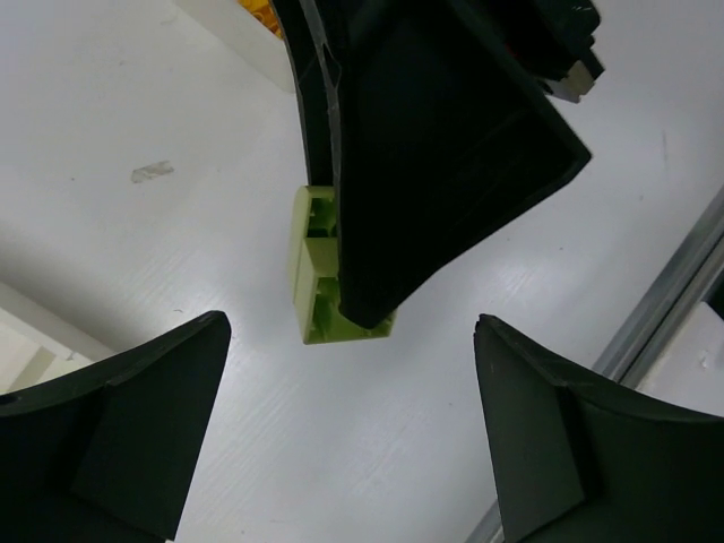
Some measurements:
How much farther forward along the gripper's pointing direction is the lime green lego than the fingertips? 0.016 m
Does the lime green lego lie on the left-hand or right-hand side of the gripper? left
